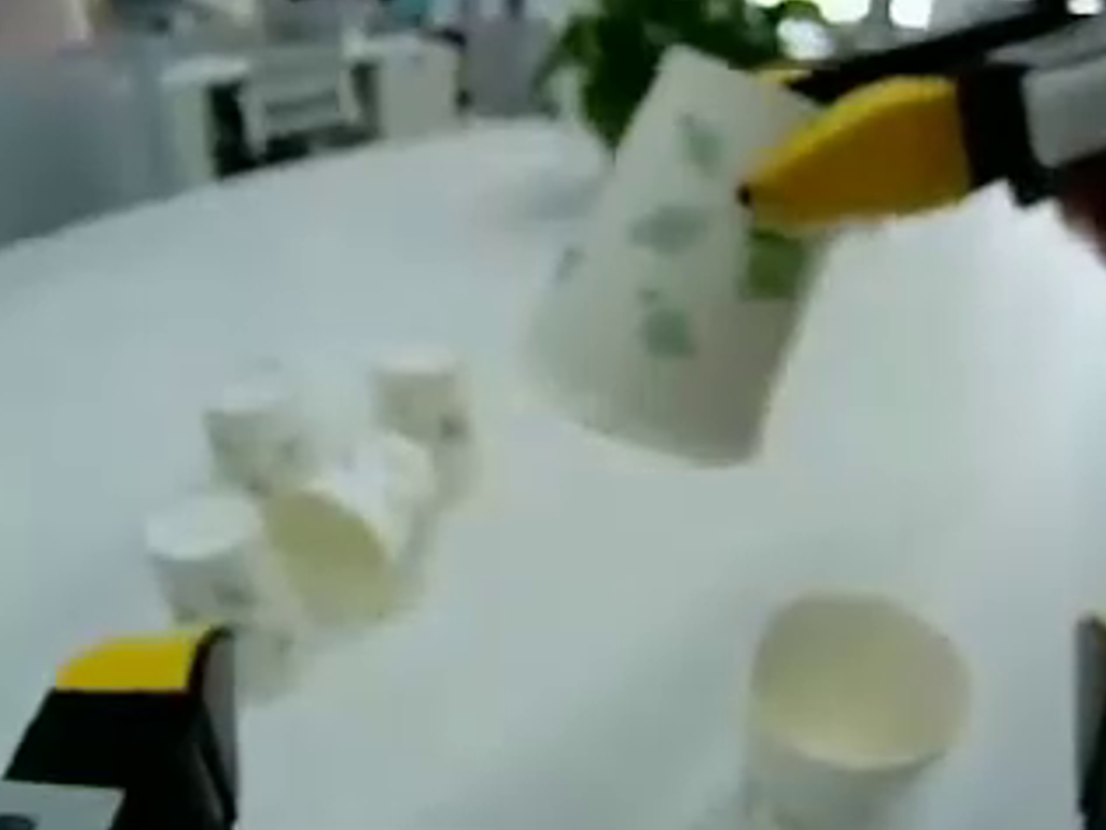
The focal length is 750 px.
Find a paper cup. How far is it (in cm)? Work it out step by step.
Location: (666, 320)
Opposite edges: (626, 434), (755, 79)
Apparent size = sqrt((755 - 626)^2 + (434 - 79)^2) = 378 px
Physical size ≈ 8.2 cm
Depth = focal length * physical size / apparent size = 750 * 8.2 / 378 = 16.3 cm
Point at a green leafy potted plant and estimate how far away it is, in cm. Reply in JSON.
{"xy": [642, 12], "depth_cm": 75.6}
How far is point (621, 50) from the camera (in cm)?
77.1
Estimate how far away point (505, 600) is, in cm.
34.4
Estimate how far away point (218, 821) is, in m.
0.067
